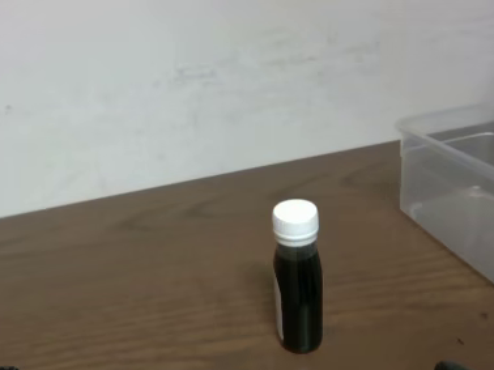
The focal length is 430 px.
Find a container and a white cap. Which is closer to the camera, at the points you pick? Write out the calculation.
Container: at (493, 194), depth ≈ 32.8 cm
White cap: at (296, 211), depth ≈ 27.9 cm
Compare the depths: 27.9 < 32.8
Closer to the camera: white cap
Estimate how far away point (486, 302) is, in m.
0.339
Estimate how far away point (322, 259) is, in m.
0.419
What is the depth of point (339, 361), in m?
0.311
